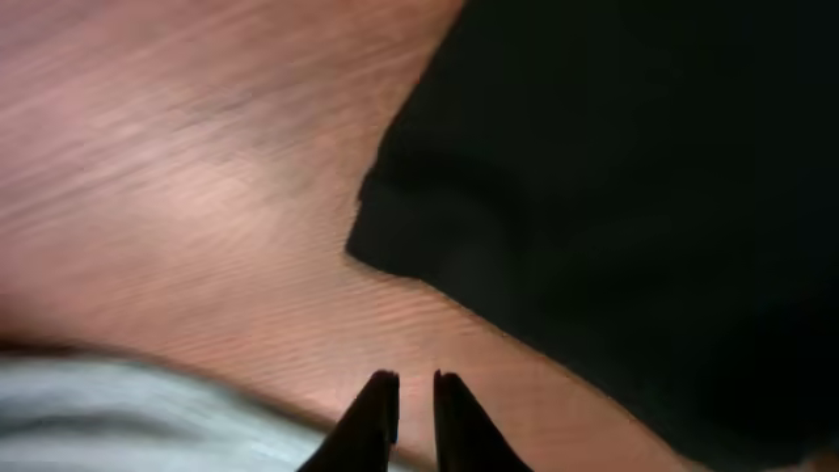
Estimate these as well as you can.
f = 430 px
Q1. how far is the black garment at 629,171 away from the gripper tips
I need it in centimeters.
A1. The black garment at 629,171 sits 8.1 centimeters from the gripper's fingertips.

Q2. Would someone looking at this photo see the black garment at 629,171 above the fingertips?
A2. Yes.

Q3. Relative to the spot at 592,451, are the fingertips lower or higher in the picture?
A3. In the picture, the fingertips appear higher than the spot at 592,451.

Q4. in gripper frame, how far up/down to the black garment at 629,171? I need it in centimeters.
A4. The up/down offset of the black garment at 629,171 from the tool axis, in the end effector's frame, is 3.9 centimeters up.

